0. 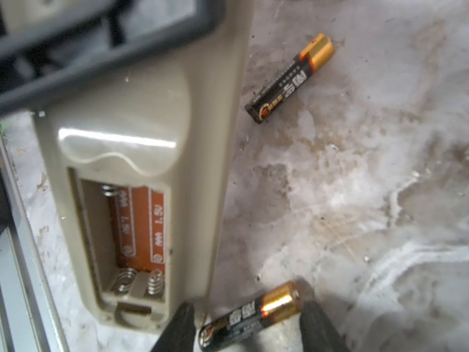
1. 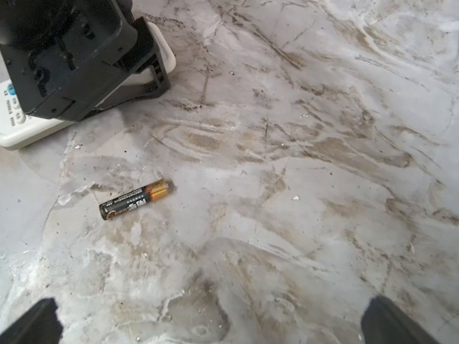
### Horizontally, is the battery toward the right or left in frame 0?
right

